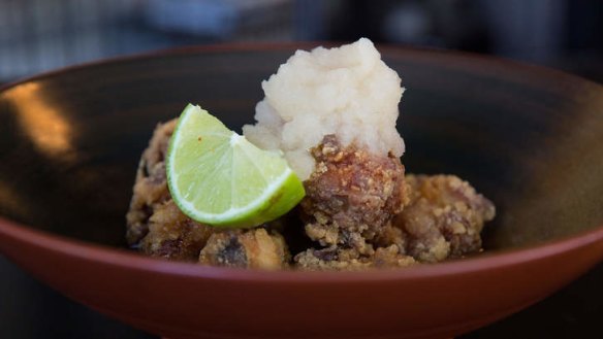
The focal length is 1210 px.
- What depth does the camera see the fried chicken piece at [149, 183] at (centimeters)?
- Roughly 47.4 cm.
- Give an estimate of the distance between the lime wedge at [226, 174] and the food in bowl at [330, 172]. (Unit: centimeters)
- Approximately 3.7 cm.
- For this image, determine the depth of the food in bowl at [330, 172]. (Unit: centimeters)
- It's 42.0 cm away.
